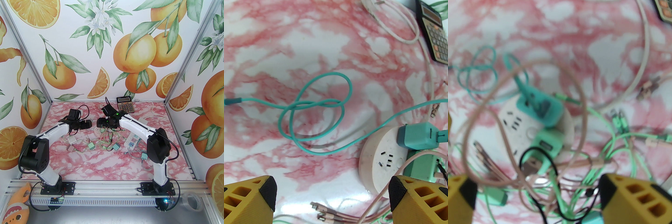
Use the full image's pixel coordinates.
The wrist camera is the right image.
**Approach-axis distance from fingertips to the socket located at <512, 128>, please. I need it in centimetres. Round it.**
10

**Relative to the TCP, is the socket located at <512, 128> off to the right? Reply YES or NO.**
NO

